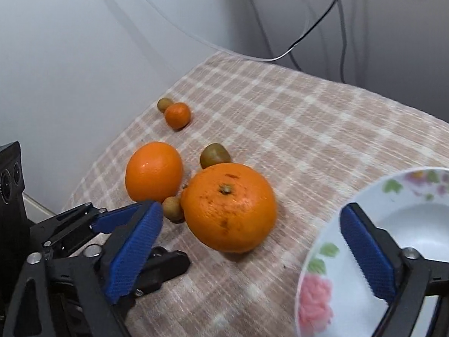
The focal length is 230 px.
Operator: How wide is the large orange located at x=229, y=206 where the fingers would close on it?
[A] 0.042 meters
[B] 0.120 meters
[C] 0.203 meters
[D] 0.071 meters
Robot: D
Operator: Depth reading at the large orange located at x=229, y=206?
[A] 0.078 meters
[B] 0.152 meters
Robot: B
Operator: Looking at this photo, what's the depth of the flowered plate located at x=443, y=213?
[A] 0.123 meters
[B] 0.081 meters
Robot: A
